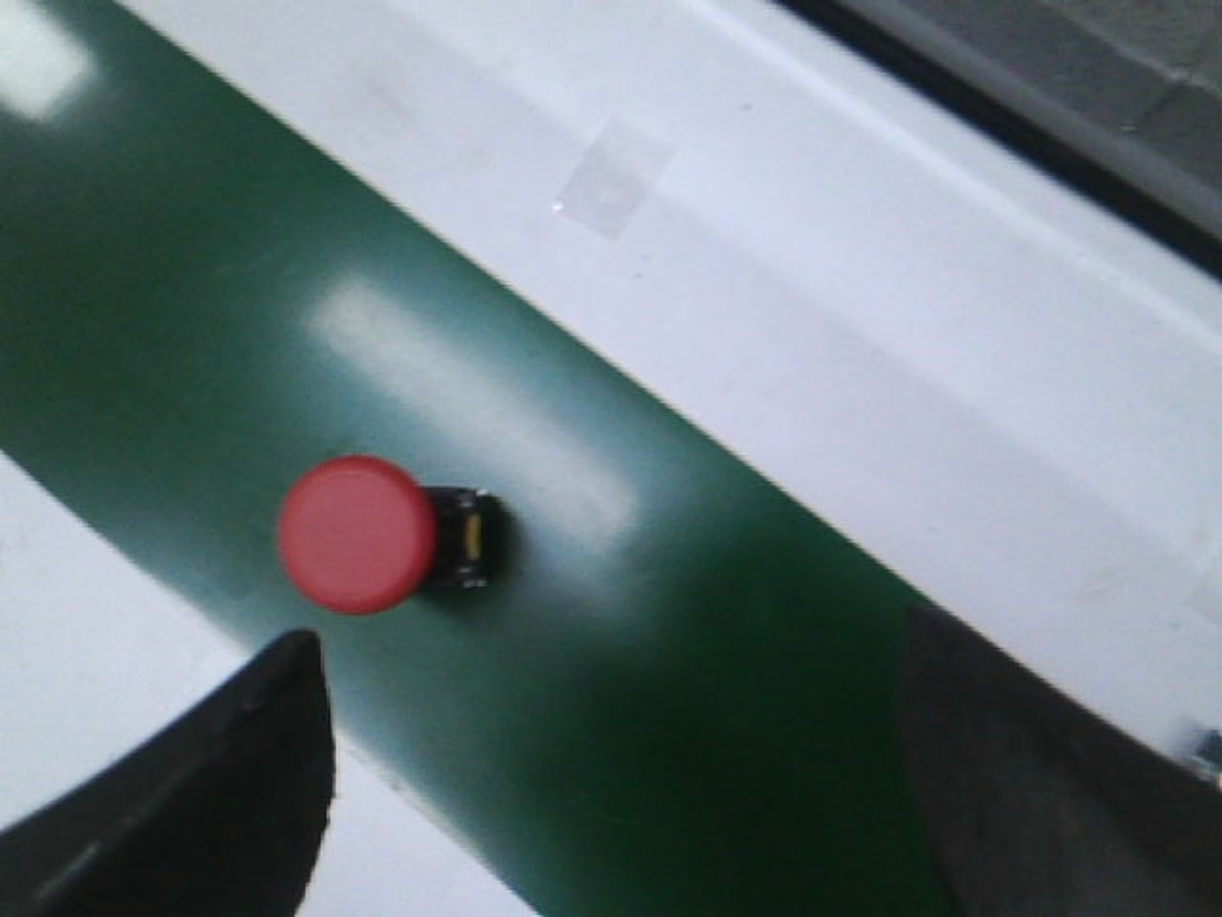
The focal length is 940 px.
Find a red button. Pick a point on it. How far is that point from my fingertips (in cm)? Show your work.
Where the fingertips would meet: at (628, 694), depth ≈ 11.7 cm
Red button: at (358, 524), depth ≈ 19.4 cm
Forward = object depth - fingertip depth = 19.4 - 11.7 = 7.7 cm
Right of the fingertips ≈ -5.4 cm
Down from the fingertips ≈ -1.4 cm
Distance = √(forward² + right² + down²) = √(7.7² + (-5.4)² + (-1.4)²) = 9.5 cm
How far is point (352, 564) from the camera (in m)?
0.19
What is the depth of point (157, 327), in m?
0.32
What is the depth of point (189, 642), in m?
0.38
